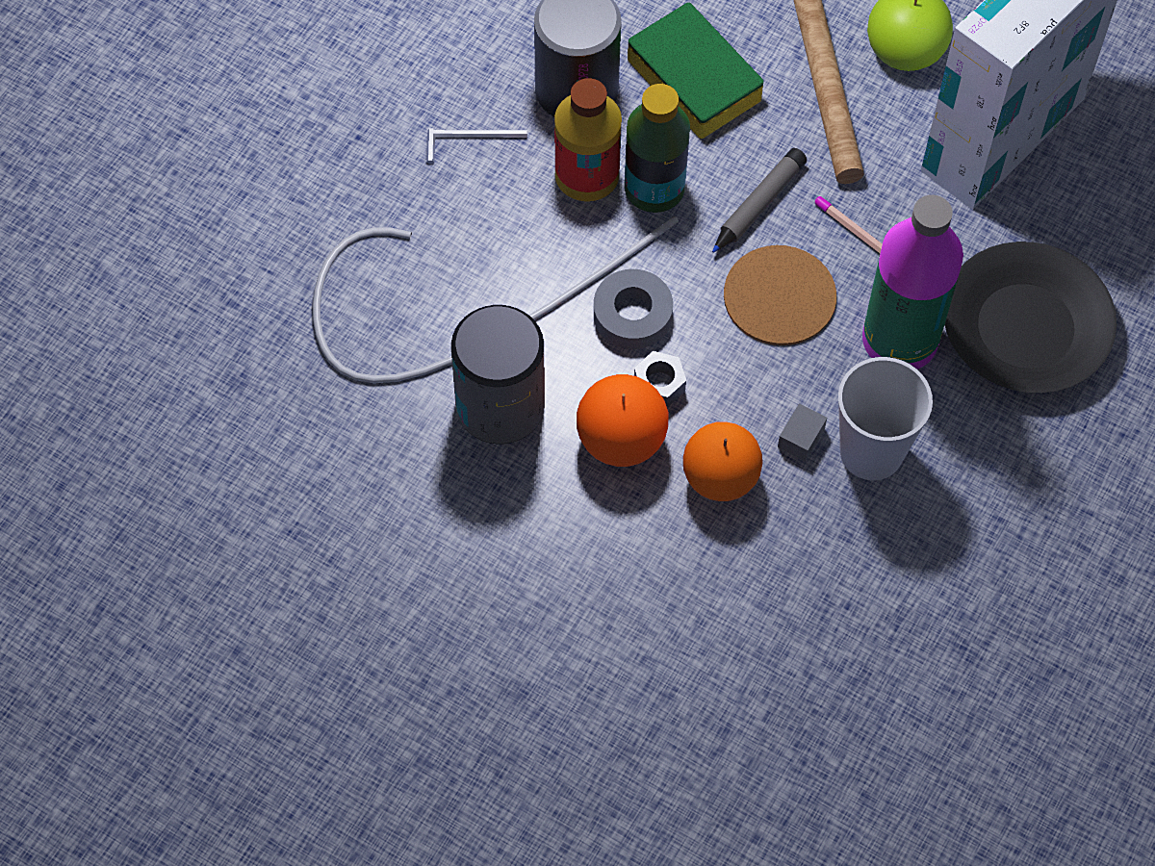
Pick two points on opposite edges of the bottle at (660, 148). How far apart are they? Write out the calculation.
Physical size ≈ 5.2 cm
Endpoints: (625, 146), (688, 150)
Size in the image = √((688 - 625)² + (150 - 146)²) = 63 px
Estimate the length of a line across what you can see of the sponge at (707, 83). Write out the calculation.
Physical size ≈ 11.4 cm
Endpoints: (652, 23), (738, 116)
Size in the image = √((738 - 652)² + (116 - 23)²) = 127 px
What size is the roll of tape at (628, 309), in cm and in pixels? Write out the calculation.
Physical size ≈ 6.6 cm
Endpoints: (593, 309), (672, 309)
Size in the image = 672 - 593 = 79 px
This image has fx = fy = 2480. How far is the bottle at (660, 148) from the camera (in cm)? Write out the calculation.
Depth = focal length · physical size / size in the image = 2480 · 5.2 / 63 = 204.7 cm
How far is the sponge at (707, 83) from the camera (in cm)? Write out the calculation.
Depth = focal length · physical size / size in the image = 2480 · 11.4 / 127 = 222.6 cm
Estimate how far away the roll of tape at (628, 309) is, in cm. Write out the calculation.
Depth = focal length · physical size / size in the image = 2480 · 6.6 / 79 = 207.2 cm
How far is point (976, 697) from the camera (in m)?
1.945
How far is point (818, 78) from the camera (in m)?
2.180
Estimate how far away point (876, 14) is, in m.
2.172
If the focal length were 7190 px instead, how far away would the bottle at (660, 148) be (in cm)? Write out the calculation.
Depth = focal length · physical size / size in the image = 7190 · 5.2 / 63 = 593.5 cm
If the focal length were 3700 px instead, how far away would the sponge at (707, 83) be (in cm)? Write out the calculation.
Depth = focal length · physical size / size in the image = 3700 · 11.4 / 127 = 332.1 cm
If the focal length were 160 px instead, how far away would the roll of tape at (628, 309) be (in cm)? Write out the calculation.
Depth = focal length · physical size / size in the image = 160 · 6.6 / 79 = 13.4 cm
